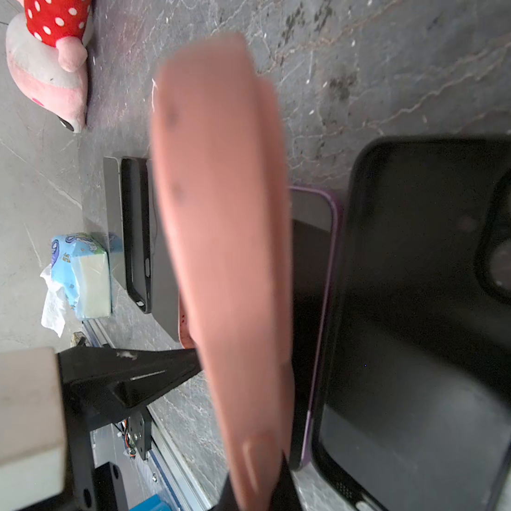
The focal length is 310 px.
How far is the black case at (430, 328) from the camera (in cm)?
12.1
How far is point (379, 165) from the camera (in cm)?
12.4
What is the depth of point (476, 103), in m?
0.097
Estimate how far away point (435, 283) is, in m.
0.112
